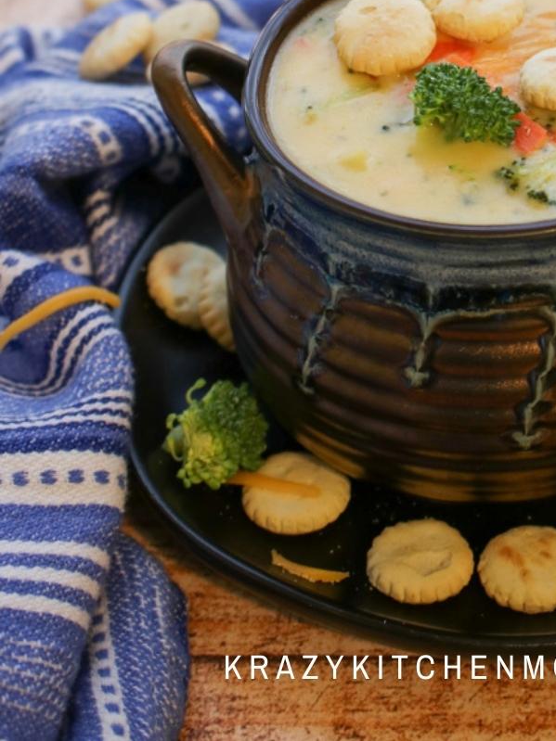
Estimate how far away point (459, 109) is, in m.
0.739
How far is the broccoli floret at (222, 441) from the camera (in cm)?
75.7
